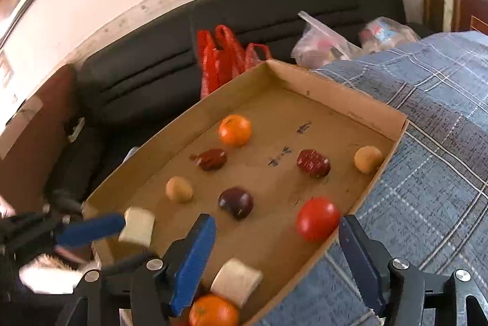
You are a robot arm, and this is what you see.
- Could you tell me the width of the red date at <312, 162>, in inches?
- Something like 0.8 inches.
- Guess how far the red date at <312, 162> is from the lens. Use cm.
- Around 20.5 centimetres.
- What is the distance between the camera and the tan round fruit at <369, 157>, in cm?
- Somewhere near 19.5 centimetres.
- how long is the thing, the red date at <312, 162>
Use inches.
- My estimate is 1.3 inches.
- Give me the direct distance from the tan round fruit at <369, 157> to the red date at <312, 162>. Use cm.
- roughly 5.1 centimetres
